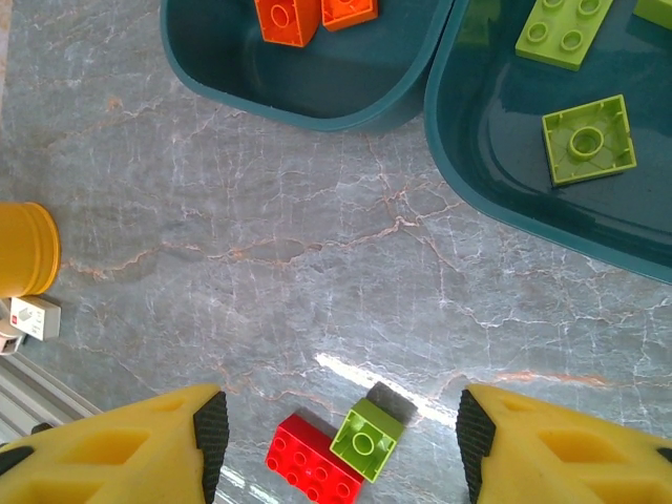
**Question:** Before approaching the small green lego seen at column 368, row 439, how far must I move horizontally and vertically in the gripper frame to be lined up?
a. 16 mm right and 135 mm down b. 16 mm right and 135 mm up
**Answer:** a

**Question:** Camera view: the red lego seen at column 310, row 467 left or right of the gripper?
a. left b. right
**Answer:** a

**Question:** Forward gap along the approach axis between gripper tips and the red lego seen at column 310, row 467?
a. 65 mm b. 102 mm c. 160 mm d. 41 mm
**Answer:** b

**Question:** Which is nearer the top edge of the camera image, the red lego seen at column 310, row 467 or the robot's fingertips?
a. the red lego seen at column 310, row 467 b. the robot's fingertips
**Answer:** b

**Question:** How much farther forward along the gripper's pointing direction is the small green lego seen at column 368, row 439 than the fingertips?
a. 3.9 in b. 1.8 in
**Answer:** a

